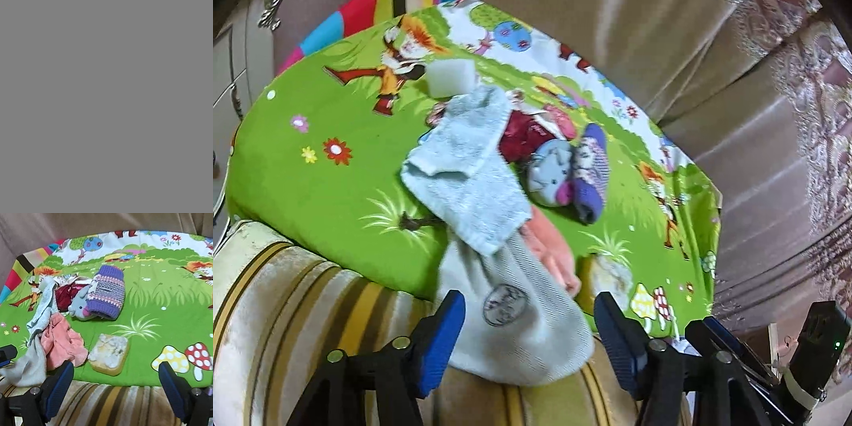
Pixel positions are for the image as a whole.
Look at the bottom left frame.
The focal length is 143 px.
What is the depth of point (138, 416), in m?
0.13
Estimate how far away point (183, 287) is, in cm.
33.7
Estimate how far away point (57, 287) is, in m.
0.35
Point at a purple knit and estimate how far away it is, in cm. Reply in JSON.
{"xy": [108, 292], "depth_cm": 29.8}
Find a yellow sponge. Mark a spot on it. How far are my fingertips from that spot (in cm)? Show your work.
Where the fingertips would meet: pixel (117, 363), depth ≈ 12.9 cm
Yellow sponge: pixel (111, 353), depth ≈ 22.1 cm
Forward = object depth − fingertip depth = 22.1 − 12.9 = 9.2 cm
Right of the fingertips ≈ -0.9 cm
Down from the fingertips ≈ 0.9 cm
Straight-line distance = √(forward² + right² + down²) = √(9.2² + (-0.9)² + 0.9²) = 9.3 cm
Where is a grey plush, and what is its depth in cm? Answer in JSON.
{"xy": [79, 306], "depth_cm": 30.3}
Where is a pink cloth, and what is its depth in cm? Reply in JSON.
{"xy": [62, 342], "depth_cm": 23.3}
